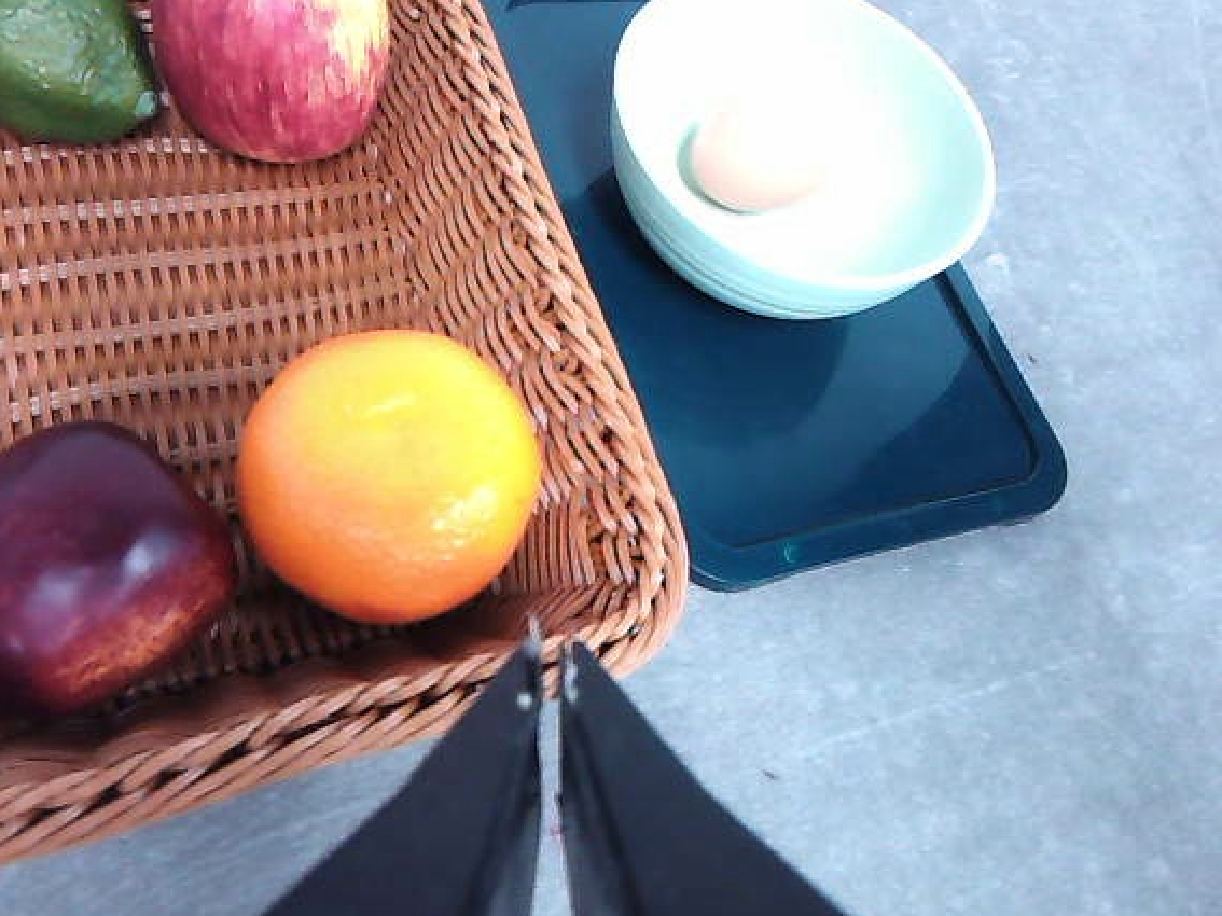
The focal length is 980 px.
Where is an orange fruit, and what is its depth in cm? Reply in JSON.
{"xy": [391, 466], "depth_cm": 22.8}
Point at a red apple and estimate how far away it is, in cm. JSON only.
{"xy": [270, 9], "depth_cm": 27.5}
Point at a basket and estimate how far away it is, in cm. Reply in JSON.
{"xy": [132, 283], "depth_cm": 30.0}
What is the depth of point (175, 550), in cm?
21.7
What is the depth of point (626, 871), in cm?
7.7
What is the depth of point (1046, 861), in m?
0.30
